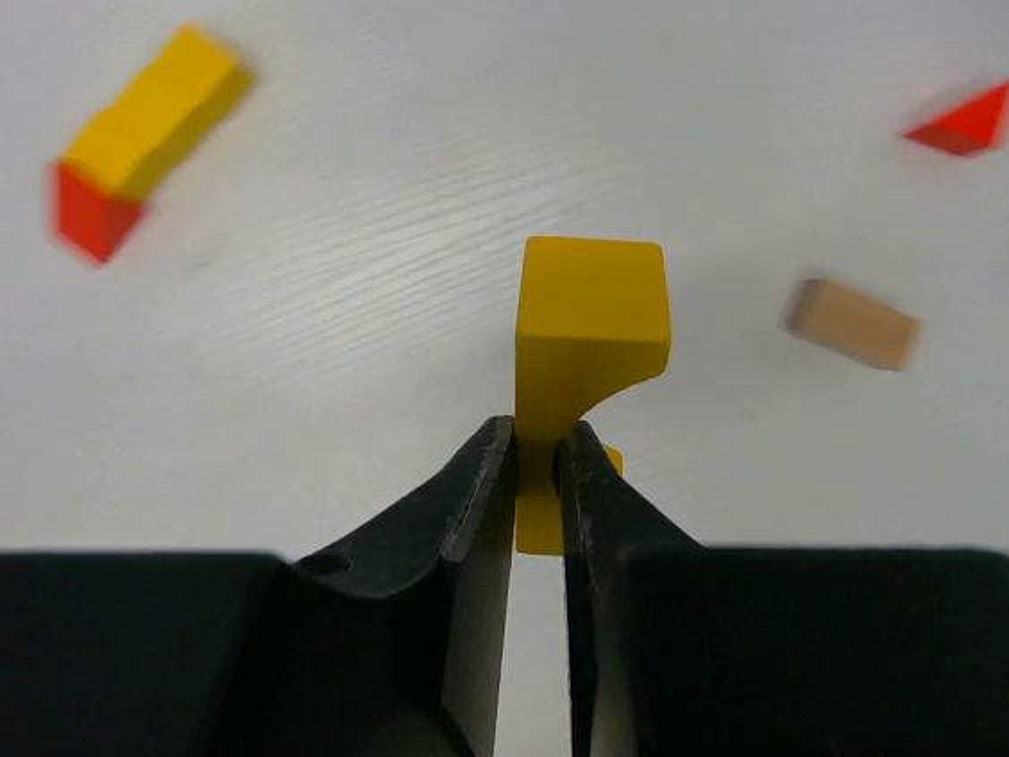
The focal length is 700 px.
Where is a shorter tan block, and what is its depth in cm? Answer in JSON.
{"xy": [836, 315], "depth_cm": 30.1}
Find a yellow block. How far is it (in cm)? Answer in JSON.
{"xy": [185, 92], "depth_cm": 27.9}
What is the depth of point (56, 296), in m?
0.305
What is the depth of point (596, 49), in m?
0.309
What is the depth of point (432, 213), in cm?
31.1
